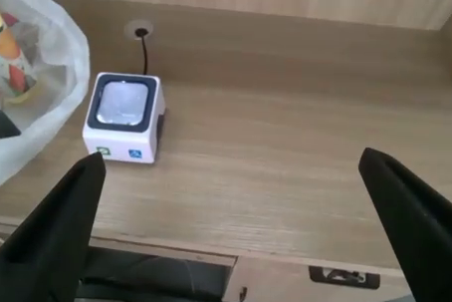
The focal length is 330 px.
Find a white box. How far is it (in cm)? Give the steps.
Position in the image: (127, 106)
Opposite edges: (120, 160), (128, 74)
Size in pixels = √((128 − 120)² + (160 − 74)²) = 86 px
True size ≈ 11.9 cm
Distance from the camera = focal length × true size / size in pixels = 330 × 11.9 / 86 = 45.7 cm
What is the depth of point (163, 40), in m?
0.58
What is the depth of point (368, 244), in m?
0.42
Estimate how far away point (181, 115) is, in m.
0.50
